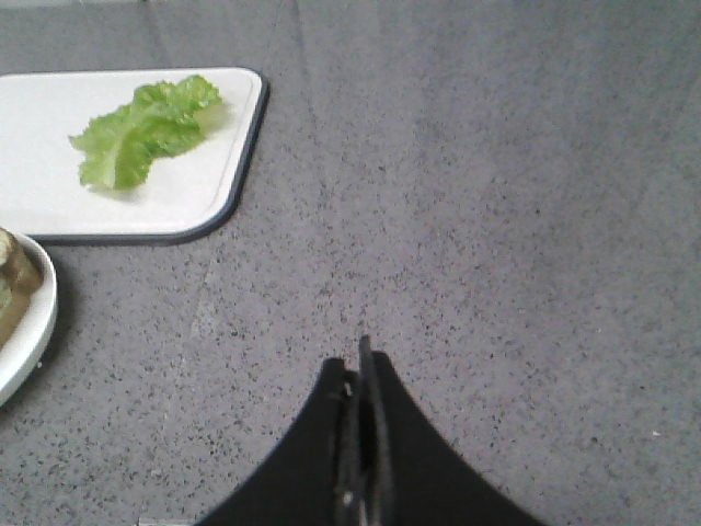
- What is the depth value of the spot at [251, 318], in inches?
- Roughly 13.7in from the viewpoint.
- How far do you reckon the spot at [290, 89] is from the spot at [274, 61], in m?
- I'd say 0.058m.
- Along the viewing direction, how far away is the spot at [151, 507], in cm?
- About 27.6cm from the camera.
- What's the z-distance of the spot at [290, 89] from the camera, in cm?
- Around 53.1cm.
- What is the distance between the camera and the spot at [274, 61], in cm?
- Estimated at 56.8cm.
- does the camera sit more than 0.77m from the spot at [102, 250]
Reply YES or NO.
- NO
